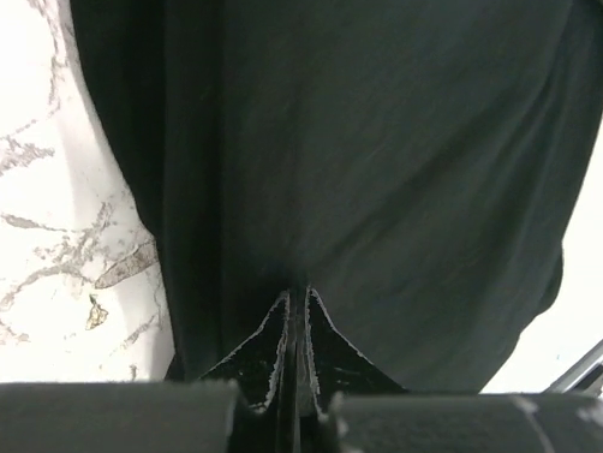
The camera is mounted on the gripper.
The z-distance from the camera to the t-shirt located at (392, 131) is 183 mm.
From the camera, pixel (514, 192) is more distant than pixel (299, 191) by 85 mm.
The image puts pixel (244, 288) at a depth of 159 mm.
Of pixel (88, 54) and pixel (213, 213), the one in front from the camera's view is pixel (88, 54).
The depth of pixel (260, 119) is 146 mm.
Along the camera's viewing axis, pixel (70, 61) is 113 mm out.
